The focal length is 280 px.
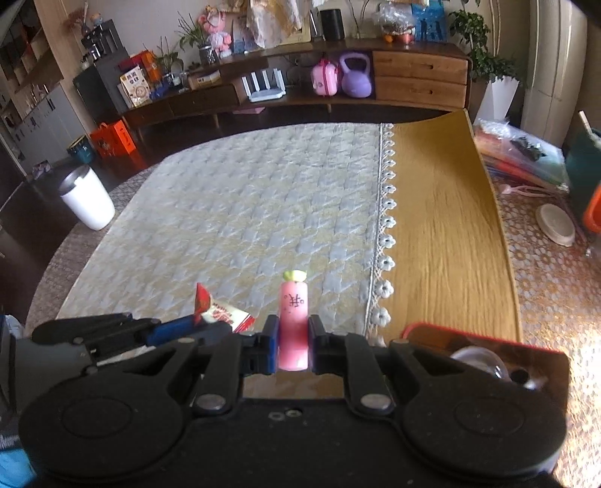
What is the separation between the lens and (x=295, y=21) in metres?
1.211

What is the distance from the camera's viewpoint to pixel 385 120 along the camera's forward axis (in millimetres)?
1439

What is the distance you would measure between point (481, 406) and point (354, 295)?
26.4 centimetres

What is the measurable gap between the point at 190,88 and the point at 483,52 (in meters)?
1.832

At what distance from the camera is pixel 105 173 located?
1982mm

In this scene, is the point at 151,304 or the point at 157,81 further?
the point at 157,81

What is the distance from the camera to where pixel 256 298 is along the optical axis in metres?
0.334

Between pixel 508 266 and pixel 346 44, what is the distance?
1501 millimetres

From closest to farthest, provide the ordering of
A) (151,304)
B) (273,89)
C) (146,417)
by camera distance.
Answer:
(146,417) → (151,304) → (273,89)

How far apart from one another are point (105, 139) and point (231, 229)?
2.441m

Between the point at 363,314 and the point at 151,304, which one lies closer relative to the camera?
the point at 363,314

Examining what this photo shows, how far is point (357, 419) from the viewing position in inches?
2.04

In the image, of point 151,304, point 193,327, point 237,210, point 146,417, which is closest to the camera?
point 146,417

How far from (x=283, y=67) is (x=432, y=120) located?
1496 millimetres

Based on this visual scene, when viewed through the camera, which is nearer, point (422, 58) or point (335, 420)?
point (335, 420)

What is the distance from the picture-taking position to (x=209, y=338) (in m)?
0.181

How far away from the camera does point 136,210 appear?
515mm

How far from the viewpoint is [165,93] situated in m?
1.707

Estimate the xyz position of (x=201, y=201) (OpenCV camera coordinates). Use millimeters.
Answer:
(-168, -99, 479)

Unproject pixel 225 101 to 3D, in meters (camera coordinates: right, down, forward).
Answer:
(-0.452, -1.007, 1.586)

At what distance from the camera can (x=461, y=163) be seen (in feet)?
1.290

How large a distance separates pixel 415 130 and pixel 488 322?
0.400 metres

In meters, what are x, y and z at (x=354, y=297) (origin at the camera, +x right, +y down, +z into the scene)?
(0.067, 0.047, 0.309)
